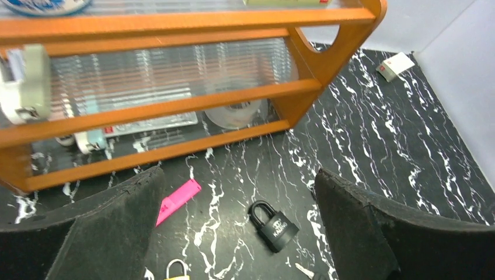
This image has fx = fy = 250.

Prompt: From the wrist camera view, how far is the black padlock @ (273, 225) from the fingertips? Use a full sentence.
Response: Measured from the fingertips, the black padlock @ (273, 225) is 0.312m away.

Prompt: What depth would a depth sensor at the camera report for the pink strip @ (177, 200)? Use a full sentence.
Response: Judging by eye, the pink strip @ (177, 200) is 0.428m from the camera.

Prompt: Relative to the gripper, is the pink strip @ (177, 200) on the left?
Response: yes

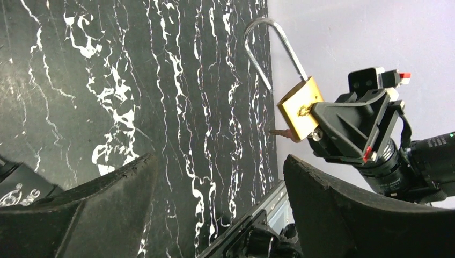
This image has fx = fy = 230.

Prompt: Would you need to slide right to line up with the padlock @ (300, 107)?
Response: yes

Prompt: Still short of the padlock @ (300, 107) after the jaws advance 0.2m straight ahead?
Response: no

